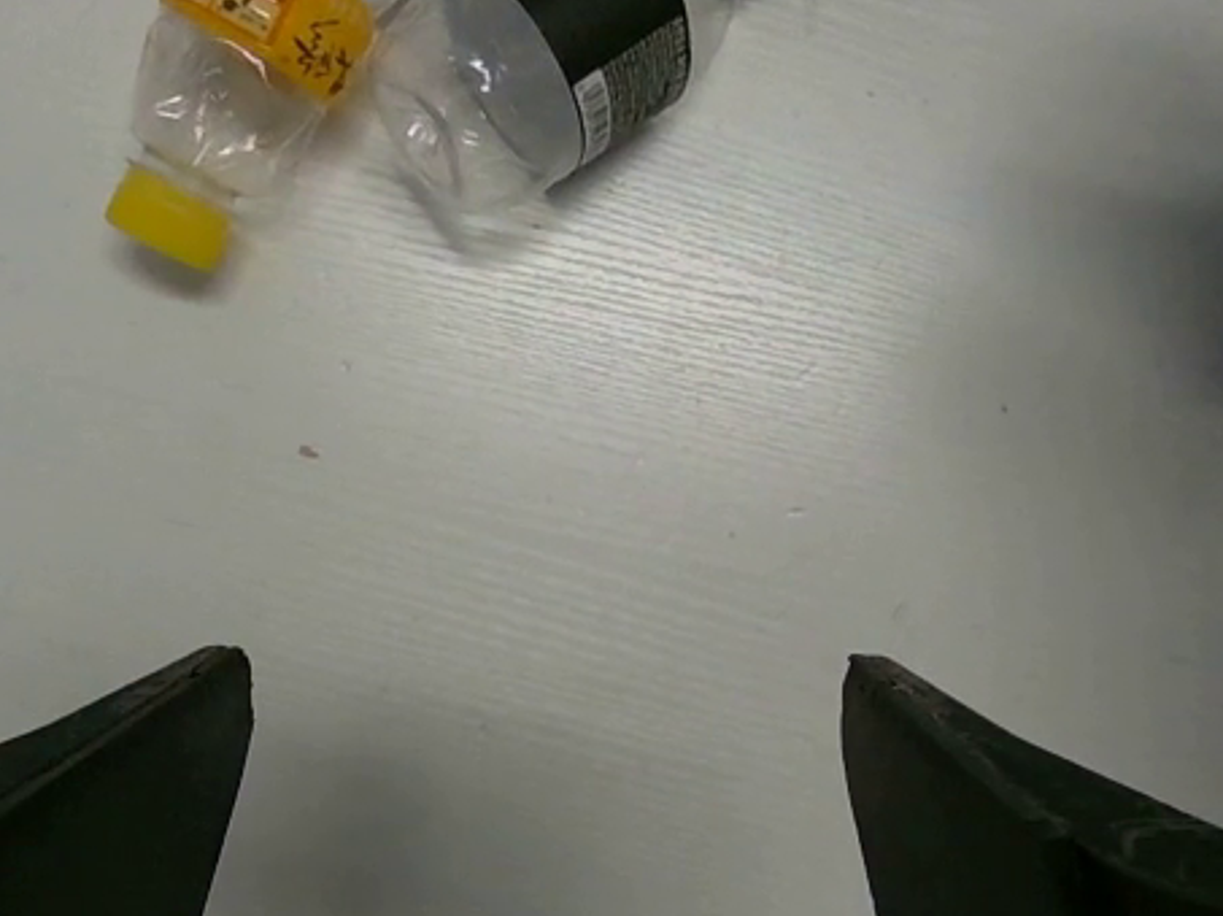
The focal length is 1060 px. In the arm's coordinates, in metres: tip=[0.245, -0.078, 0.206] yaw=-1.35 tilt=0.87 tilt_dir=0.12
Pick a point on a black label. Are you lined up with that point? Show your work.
Black label: at (560, 33)
Spot straight below the gripper: (492, 593)
Error right in the picture ≈ 0.014 m
Error up in the picture ≈ 0.148 m
Picture right, in the arm's axes = (cos(yaw), sin(yaw)) = (cos(-1.35), sin(-1.35)) = (0.219, -0.976)
Picture up, in the arm's axes = (-sin(yaw), cos(yaw)) = (0.976, 0.219)
Move = error right × picture right + error up × picture up = 0.014 × (0.219, -0.976) + 0.148 × (0.976, 0.219) = (0.148, 0.019) m
Target = tip + move = (0.245, -0.078) + (0.148, 0.019) = (0.393, -0.059) m
Distance to move = √(0.148² + 0.019²) = 0.149 m
Lined up (within 0.02 m)? 0.149 ≥ 0.02, so no
